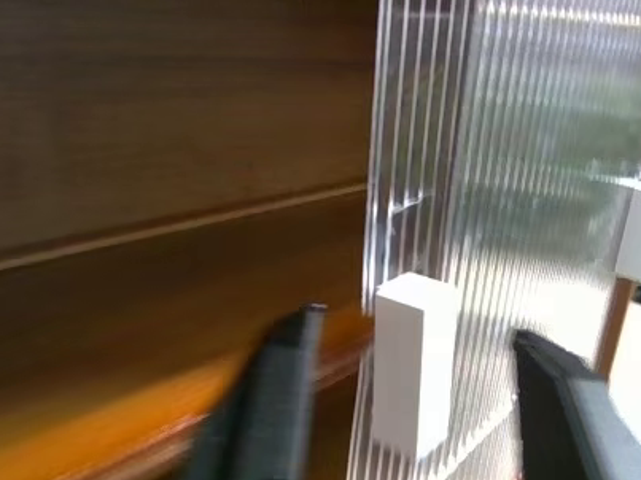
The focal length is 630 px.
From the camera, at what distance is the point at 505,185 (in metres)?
0.200

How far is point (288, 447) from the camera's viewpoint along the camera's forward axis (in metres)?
0.072

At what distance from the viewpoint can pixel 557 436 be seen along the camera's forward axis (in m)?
0.081

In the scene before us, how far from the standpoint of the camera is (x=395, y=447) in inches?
7.65

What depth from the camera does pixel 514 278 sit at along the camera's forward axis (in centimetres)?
21.4

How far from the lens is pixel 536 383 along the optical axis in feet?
0.305

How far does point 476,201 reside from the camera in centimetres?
18.8

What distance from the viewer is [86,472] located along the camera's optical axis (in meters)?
0.128

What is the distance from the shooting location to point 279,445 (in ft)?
0.236

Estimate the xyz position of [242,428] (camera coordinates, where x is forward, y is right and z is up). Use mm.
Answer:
(76, -9, -23)
